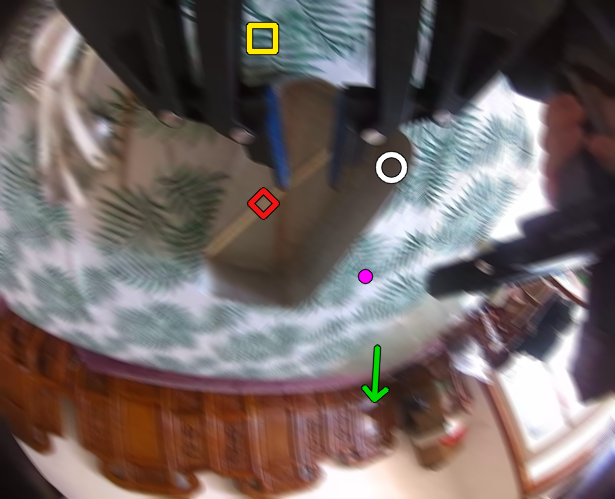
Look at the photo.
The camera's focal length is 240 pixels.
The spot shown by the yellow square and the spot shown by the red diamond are 150 millimetres apart.
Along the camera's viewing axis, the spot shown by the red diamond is 222 millimetres out.
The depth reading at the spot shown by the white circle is 184 millimetres.
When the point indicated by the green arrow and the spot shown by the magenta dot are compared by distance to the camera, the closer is the spot shown by the magenta dot.
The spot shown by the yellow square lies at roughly 126 millimetres from the camera.
